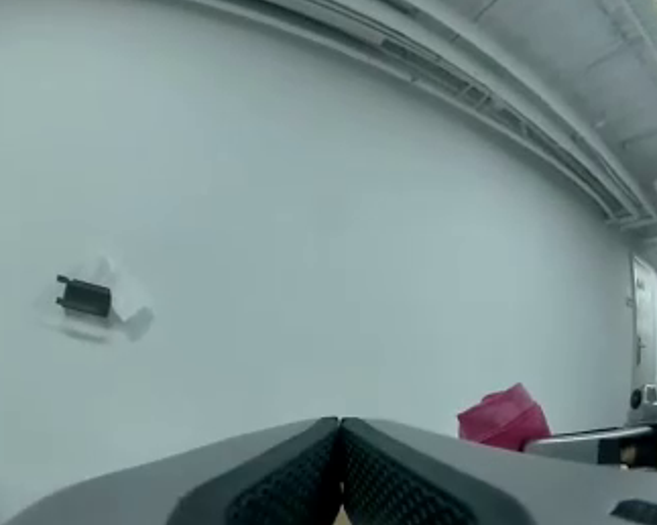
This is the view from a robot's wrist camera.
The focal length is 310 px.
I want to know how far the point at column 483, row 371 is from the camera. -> 1.43 metres
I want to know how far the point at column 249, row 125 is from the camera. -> 1.18 metres
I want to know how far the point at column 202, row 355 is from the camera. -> 0.95 metres
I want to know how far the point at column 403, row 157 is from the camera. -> 1.47 metres
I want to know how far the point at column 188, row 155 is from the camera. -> 1.06 metres
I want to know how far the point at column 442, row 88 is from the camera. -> 1.59 metres
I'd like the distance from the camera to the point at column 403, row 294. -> 1.31 metres
